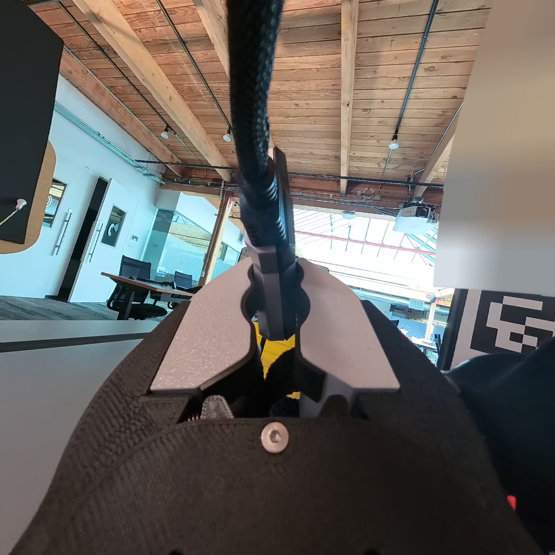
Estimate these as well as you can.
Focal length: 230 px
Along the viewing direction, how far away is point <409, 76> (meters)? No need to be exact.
2.38 m.

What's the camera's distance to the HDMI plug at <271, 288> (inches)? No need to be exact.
4 in.

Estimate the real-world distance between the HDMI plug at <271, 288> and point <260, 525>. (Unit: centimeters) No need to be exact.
7 cm.

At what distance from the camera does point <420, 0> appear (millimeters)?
1829 mm.

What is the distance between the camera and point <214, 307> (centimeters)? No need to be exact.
9 cm.

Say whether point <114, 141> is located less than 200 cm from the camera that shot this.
Nope.

